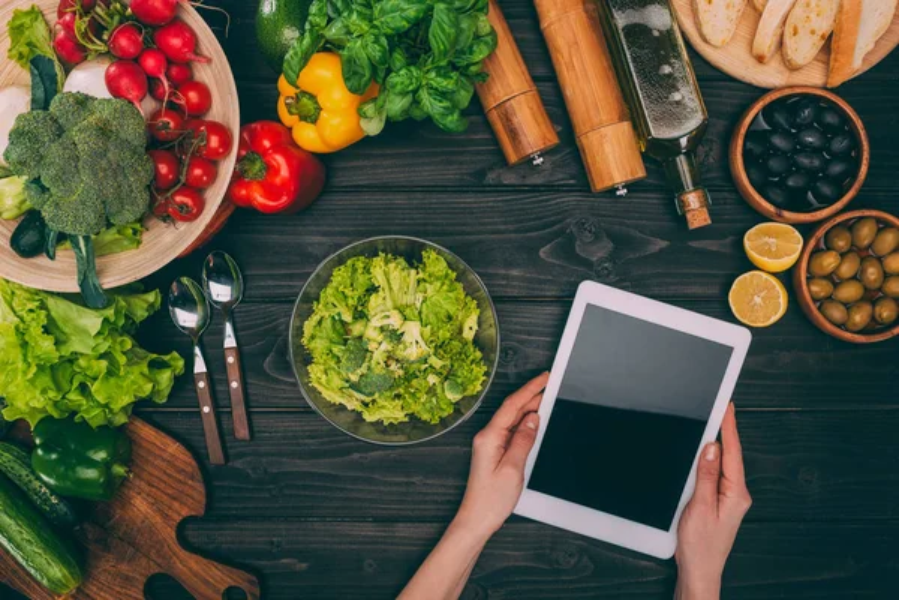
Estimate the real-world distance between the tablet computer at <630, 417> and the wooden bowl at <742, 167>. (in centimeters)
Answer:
27.7 cm
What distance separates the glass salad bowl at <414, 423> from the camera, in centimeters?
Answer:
92.1 cm
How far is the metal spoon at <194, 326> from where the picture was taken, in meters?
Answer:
0.933 m
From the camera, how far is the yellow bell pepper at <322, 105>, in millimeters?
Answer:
863 mm
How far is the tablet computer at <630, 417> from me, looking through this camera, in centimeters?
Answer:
93.8 cm
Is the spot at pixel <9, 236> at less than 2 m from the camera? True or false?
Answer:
true
